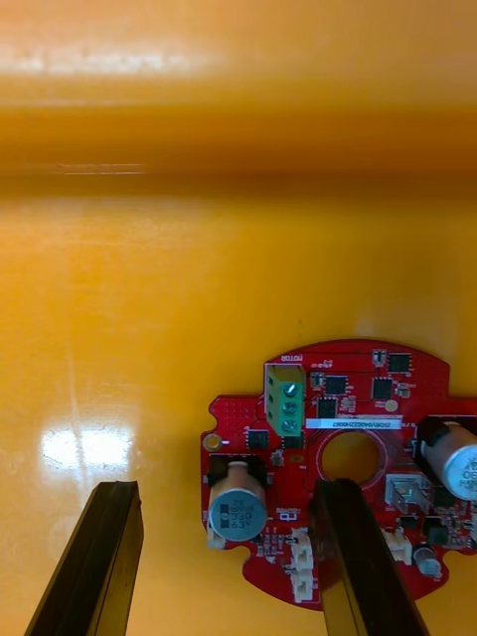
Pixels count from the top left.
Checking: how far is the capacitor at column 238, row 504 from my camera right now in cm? roughly 10.4 cm
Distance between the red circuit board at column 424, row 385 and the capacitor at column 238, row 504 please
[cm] roughly 6.3 cm
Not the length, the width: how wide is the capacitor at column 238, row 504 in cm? roughly 1.5 cm
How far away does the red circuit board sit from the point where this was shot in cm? roughly 11.4 cm
